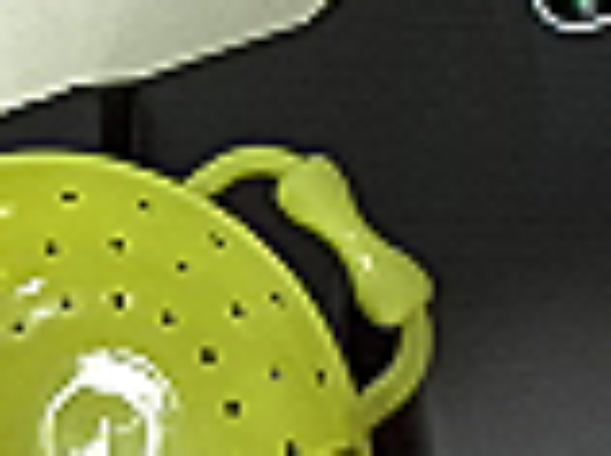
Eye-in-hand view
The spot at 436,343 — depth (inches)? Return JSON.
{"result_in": 16.3}
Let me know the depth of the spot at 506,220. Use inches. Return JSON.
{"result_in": 16.3}
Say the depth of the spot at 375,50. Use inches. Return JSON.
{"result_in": 18.0}
